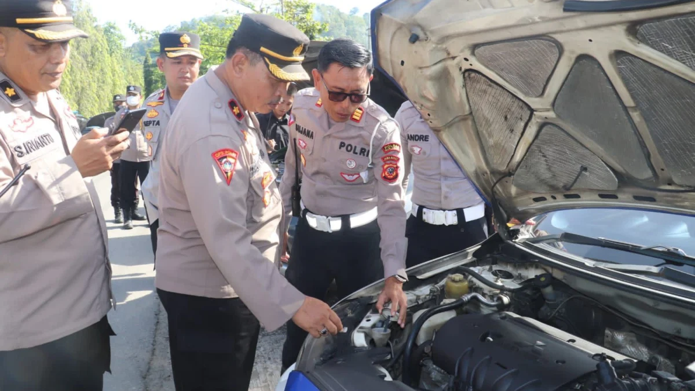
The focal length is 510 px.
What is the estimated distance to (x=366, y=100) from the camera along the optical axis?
2.72 metres

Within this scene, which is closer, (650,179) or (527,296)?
(650,179)

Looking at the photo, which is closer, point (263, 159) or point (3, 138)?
point (3, 138)

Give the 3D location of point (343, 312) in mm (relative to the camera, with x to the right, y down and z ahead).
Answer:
(-17, 464, 2012)

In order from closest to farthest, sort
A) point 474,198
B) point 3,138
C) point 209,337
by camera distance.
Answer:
1. point 3,138
2. point 209,337
3. point 474,198

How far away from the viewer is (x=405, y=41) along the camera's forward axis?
5.48ft

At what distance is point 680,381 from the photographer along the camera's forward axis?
1.35 metres

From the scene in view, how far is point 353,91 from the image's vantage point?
2395 mm

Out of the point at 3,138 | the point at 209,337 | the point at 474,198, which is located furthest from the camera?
the point at 474,198

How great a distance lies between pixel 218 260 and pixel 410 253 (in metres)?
2.04

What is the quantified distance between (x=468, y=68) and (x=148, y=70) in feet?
124

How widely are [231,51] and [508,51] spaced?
958 mm

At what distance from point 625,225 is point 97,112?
27.5m

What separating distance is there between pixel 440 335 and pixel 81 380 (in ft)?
4.30

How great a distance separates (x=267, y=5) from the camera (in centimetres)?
1636

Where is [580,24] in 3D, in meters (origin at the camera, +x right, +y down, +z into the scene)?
(0.62, -0.46, 1.36)

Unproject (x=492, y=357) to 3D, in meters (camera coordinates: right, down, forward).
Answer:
(0.44, 0.50, 1.55)

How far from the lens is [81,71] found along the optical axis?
80.2 ft

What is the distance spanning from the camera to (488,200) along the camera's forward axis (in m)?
2.18

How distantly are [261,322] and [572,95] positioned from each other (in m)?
1.27

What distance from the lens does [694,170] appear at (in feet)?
4.87

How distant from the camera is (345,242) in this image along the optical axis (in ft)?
9.13

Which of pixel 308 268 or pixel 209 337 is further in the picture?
pixel 308 268
